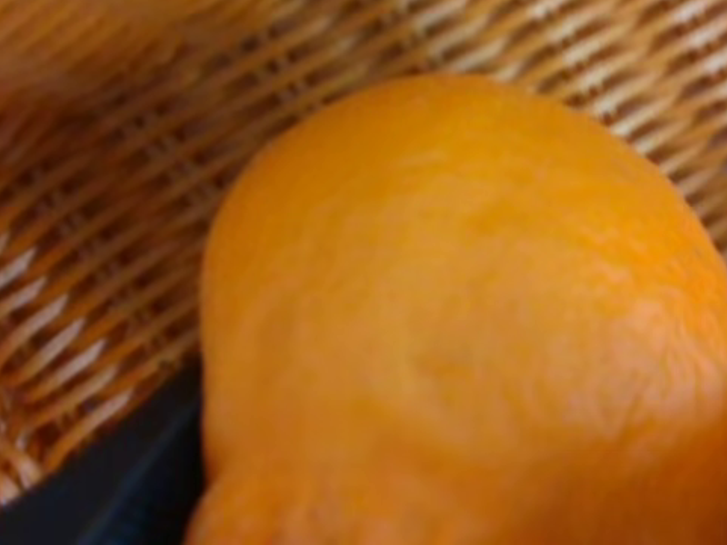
vertical distance from gripper axis to the basket weave at <708, 17> (end-effector frame)?
A. 4.3 cm up B. 4.3 cm down
Answer: A. 4.3 cm up
Moving forward 9 cm along where it's aimed, does the hand stay short of the basket weave at <708, 17>?
A. No B. Yes
Answer: A. No
what's the side-to-side gap from the fingers to the basket weave at <708, 17>
A. 3.5 cm to the right B. 3.5 cm to the left
Answer: A. 3.5 cm to the right
